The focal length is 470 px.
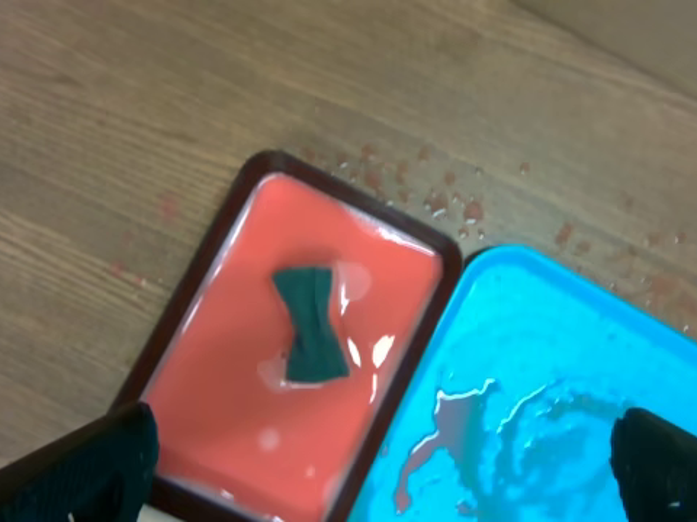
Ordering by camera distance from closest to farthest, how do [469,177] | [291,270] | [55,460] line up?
[55,460]
[291,270]
[469,177]

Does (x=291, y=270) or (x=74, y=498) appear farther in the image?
(x=291, y=270)

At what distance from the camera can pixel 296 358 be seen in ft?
1.195

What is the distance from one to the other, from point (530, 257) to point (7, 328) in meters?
0.424

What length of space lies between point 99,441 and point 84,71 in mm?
421

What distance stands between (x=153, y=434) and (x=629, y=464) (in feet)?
0.307

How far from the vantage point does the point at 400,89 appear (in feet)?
1.382

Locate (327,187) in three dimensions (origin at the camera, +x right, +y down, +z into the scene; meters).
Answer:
(-0.016, -0.060, 0.393)

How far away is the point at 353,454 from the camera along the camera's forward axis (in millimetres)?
380

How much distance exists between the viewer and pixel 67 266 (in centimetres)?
39.2

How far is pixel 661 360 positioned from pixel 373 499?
28.2cm

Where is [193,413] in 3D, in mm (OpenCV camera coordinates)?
(-120, 120, 379)

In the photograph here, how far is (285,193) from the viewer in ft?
1.307

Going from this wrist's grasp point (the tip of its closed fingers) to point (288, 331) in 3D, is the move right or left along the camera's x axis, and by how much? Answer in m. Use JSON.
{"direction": "left", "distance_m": 0.055}

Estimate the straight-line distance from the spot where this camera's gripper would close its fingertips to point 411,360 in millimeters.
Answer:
299

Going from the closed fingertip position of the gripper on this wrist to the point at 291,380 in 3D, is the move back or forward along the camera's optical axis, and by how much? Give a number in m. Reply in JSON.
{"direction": "forward", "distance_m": 0.272}

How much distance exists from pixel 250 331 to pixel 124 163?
17.5 centimetres

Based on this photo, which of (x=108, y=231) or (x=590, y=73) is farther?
(x=590, y=73)

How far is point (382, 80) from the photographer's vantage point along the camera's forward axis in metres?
0.422

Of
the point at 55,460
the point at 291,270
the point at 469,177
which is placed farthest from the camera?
the point at 469,177

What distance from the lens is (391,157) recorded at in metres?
0.414

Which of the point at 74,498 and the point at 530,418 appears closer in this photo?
the point at 74,498

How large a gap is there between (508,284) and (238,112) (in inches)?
10.91

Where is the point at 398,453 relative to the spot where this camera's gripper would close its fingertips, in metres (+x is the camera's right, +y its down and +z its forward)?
(0.035, 0.124, 0.290)

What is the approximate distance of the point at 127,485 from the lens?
0.288ft

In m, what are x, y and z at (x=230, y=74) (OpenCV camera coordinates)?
(-0.101, -0.161, 0.416)

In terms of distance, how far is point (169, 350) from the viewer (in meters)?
0.382
